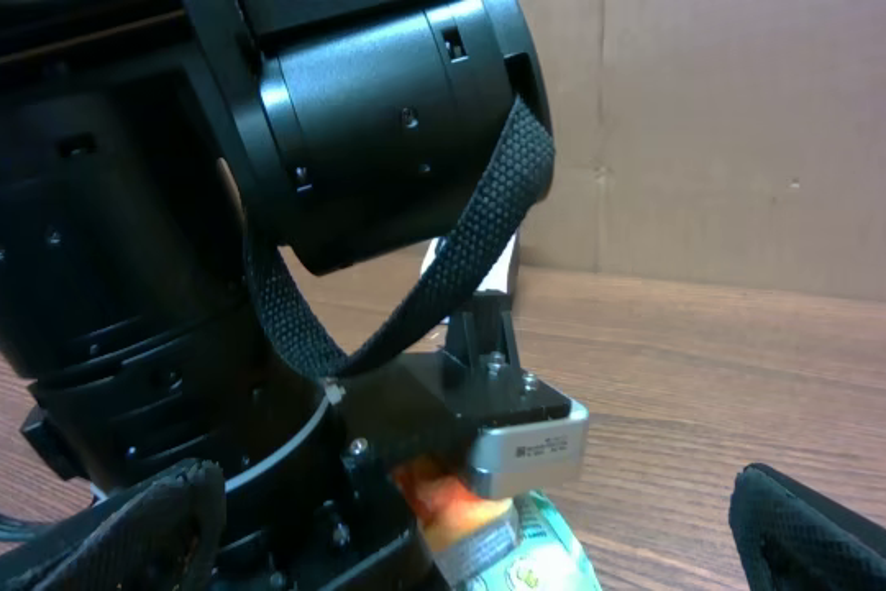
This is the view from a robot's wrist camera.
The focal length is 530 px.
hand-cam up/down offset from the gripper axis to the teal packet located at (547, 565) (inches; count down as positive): +2.9
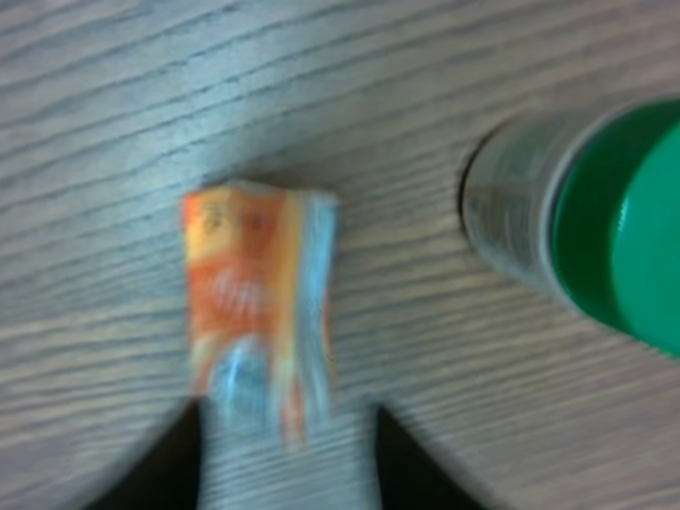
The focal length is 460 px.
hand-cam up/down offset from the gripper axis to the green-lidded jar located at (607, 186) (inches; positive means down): -1.6
